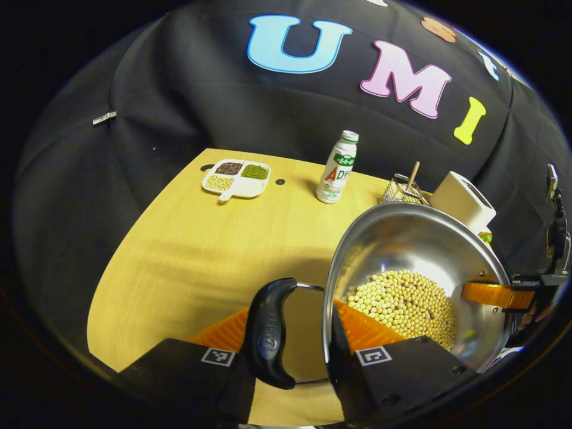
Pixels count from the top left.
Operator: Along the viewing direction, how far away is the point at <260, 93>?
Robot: 49.0 centimeters.
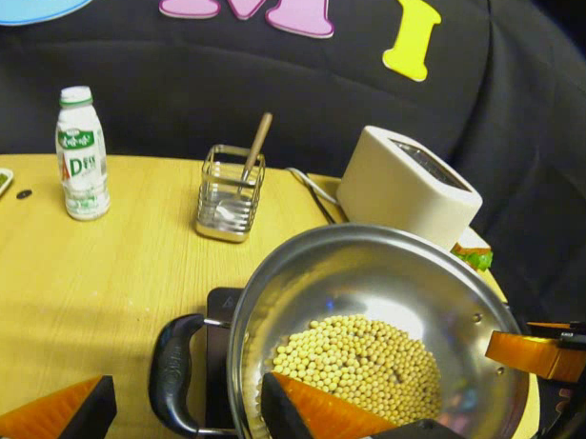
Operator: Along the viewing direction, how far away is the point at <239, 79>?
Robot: 57.3 centimeters.
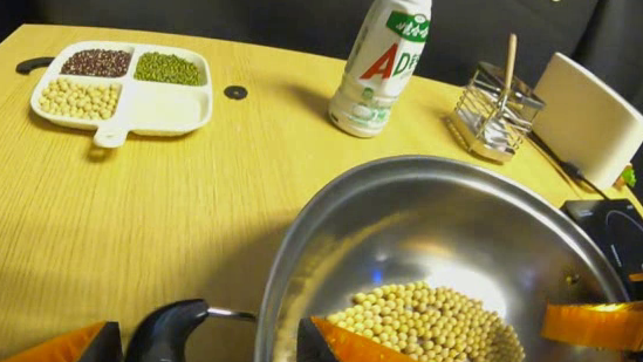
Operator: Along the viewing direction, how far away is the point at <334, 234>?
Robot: 20.3 centimeters.
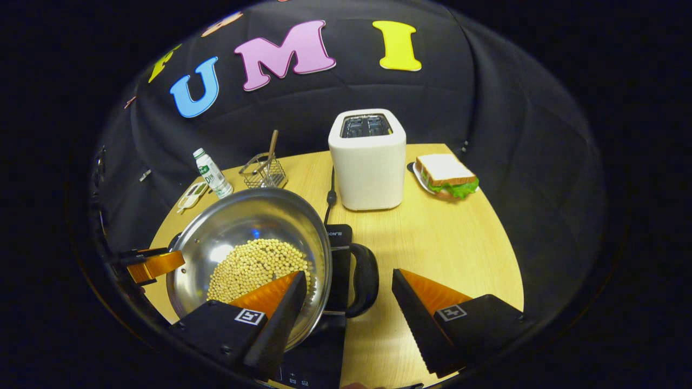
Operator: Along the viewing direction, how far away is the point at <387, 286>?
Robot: 22.4 centimeters.
